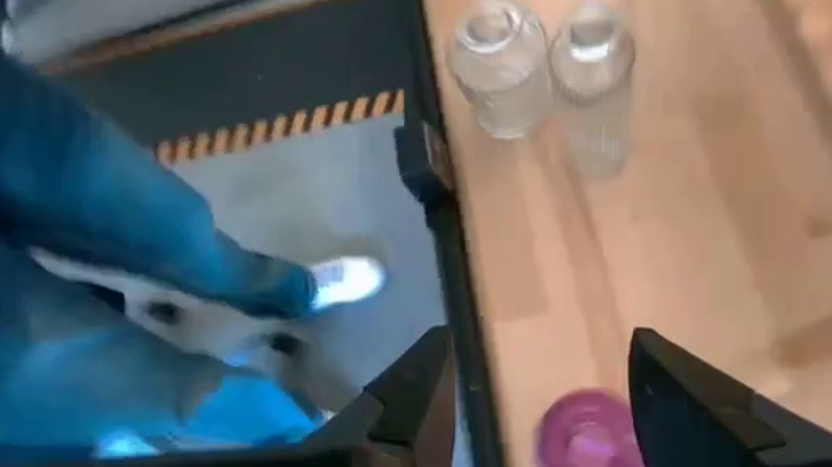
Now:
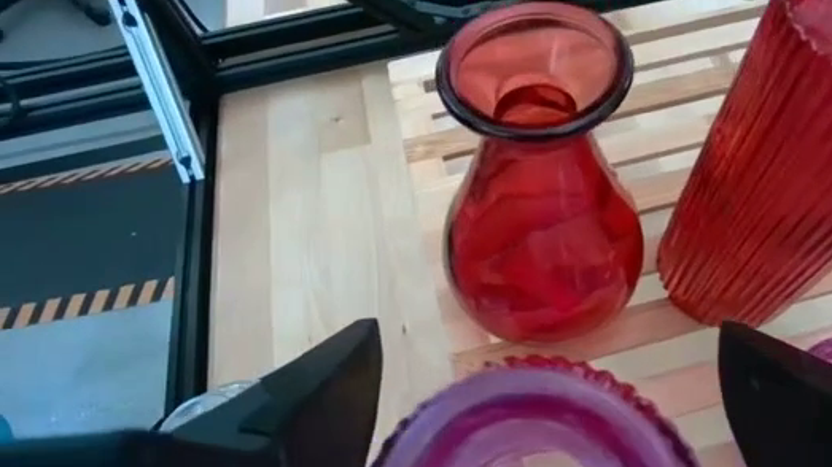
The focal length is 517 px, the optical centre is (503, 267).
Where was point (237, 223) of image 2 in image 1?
out of view
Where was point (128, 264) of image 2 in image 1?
[262, 99]
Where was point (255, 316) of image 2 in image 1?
[468, 13]
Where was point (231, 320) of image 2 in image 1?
[448, 16]
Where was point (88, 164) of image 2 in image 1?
[214, 10]
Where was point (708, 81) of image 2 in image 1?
out of view
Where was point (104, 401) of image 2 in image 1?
[259, 214]
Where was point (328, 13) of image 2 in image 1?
out of view
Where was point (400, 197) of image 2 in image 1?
out of view
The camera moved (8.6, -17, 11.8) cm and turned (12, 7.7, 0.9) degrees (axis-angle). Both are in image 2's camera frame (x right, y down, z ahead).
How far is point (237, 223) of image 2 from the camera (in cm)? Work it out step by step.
Same point in image 1: out of view, so can't triangulate
Depth ≈ 43.6 cm
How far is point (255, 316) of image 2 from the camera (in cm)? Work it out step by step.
Same point in image 1: (468, 13)
Lens distortion: small
With the camera's turn undone = (468, 13) rotated by (-12, -7.7, -0.9) degrees = (399, 134)
Shift in y = 134 − 316 = -182 px
Pixels from centre = 134 − 267 = -133 px
Depth = (focal length × move down − pixels from centre × move ahead) / shift = (517 × (-17) − (-133) × 11.8) / (-182) = (-8789 − (-1569.4)) / (-182) = -7219.6 / (-182) = 39.7 cm
